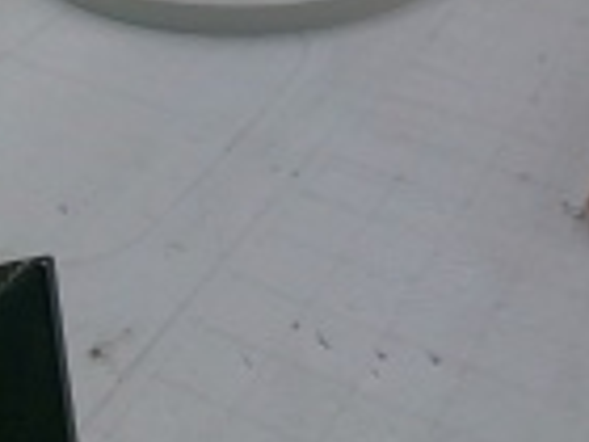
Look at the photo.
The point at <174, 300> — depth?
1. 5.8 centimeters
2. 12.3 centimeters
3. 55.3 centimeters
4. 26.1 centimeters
4. 26.1 centimeters
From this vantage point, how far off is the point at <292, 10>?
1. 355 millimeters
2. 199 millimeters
1. 355 millimeters
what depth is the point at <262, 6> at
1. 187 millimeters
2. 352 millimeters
2. 352 millimeters
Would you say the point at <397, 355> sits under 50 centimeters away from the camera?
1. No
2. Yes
2. Yes
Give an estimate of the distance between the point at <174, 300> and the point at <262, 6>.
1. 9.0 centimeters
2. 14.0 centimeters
2. 14.0 centimeters
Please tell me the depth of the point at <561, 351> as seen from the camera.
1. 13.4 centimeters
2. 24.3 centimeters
2. 24.3 centimeters
